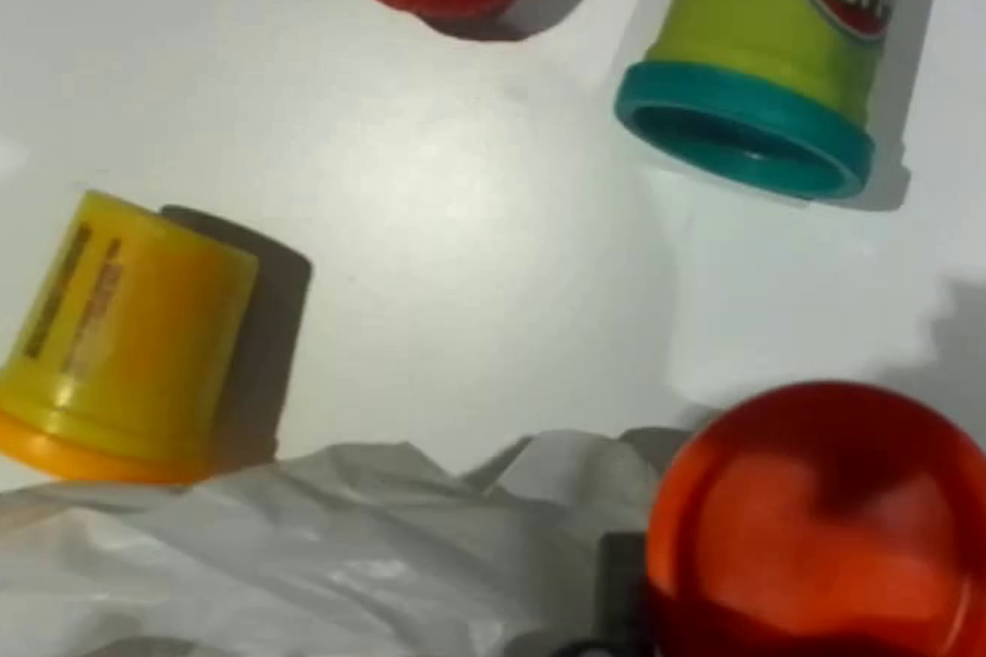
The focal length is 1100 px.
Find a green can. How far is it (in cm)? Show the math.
Position in the image: (750, 83)
Endpoints: (667, 16), (879, 55)
Apparent size = √((879 − 667)² + (55 − 16)²) = 216 px
Actual size ≈ 3.9 cm
Distance = focal length × actual size ÷ apparent size = 1100 × 3.9 ÷ 216 = 19.9 cm
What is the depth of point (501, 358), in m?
0.26
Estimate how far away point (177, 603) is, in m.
0.20
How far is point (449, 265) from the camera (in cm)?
25.2
